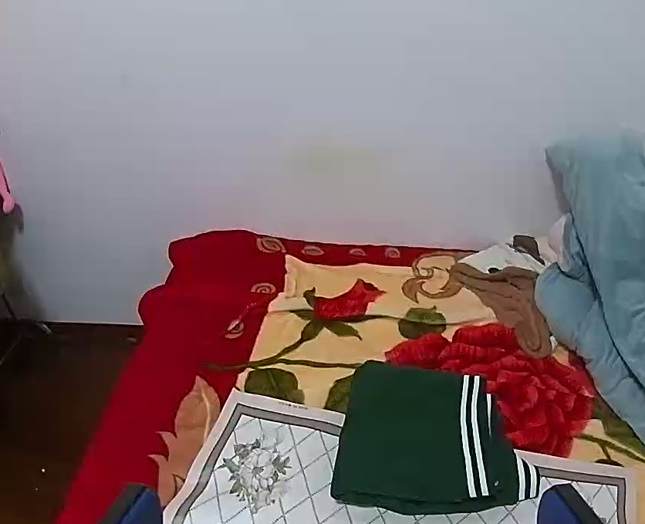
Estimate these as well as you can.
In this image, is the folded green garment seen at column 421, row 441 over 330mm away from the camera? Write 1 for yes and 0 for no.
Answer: 1
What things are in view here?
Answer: Floral blanket, folded green striped cloth, white patterned sheet or board, light blue bedding, brown cloth, wall, dark floor, dark blue gripper tips
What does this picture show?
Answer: It shows a folded green cloth item with white stripes lying in front of a rose-patterned blanket, with blue bedding to the right and a plain wall behind.
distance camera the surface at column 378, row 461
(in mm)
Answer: About 760mm.
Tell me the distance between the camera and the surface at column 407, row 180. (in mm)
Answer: About 1307mm.
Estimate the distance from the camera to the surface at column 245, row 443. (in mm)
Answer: About 828mm.
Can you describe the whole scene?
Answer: A bed or low platform against a plain pale wall is covered with a red and yellow blanket patterned with large roses. A folded dark green cloth item with white stripes rests partly on a white patterned sheet or board at the front. Light blue bedding is piled on the right, next to a crumpled brown cloth, and a dark floor shows on the left.
